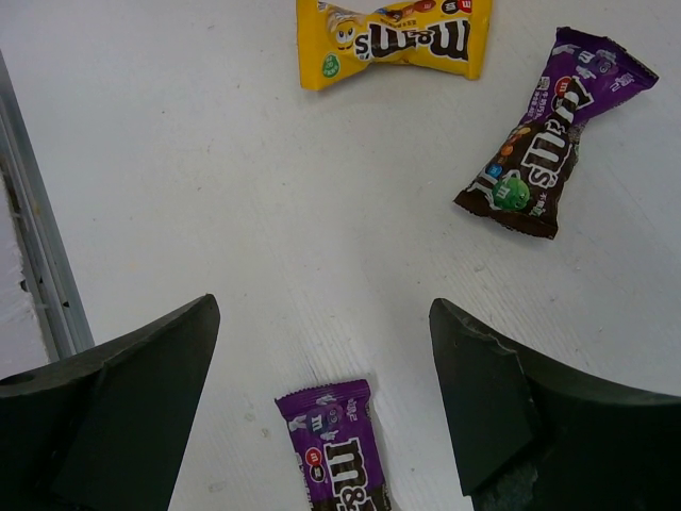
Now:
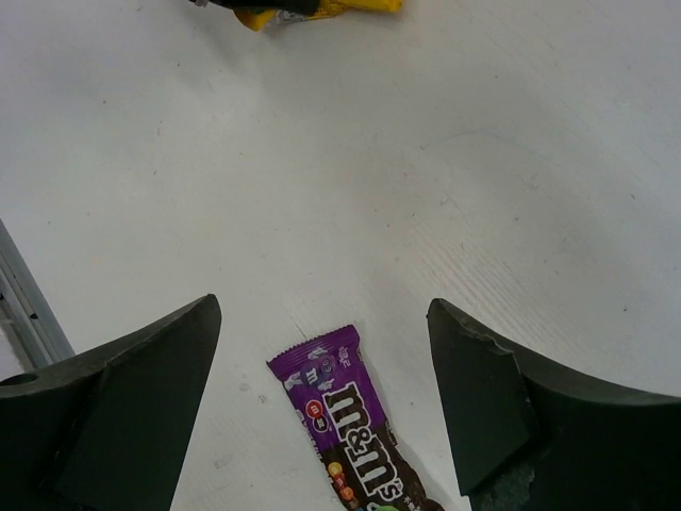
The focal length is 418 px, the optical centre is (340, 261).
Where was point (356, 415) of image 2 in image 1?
[354, 473]
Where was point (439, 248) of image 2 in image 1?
hidden
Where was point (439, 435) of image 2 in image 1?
[436, 509]
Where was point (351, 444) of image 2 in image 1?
[344, 501]
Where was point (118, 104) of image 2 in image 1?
[175, 116]
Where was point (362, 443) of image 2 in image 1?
[355, 503]
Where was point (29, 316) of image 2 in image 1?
[62, 304]
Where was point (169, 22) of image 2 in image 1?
[236, 43]
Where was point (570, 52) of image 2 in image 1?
[639, 134]
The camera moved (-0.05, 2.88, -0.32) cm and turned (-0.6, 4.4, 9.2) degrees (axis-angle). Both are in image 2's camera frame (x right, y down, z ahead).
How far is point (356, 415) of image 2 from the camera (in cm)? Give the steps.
Match in image 1: (354, 473)
Lens distortion: small
Without the rotation = (354, 473) rotated by (0.6, -4.4, -9.2) degrees = (355, 465)
Shift in y = 465 - 415 = 50 px
Pixels from centre = 465 - 261 = 204 px
Depth = (focal length * move down - pixels from centre * move ahead) / shift = (418 * 2.88 - 204 * (-0.32)) / 50 = (1203.84 - (-65.28)) / 50 = 1269.12 / 50 = 25.4 cm
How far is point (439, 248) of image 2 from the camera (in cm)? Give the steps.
Match in image 1: hidden, so can't triangulate
Estimated depth ≈ 27.2 cm
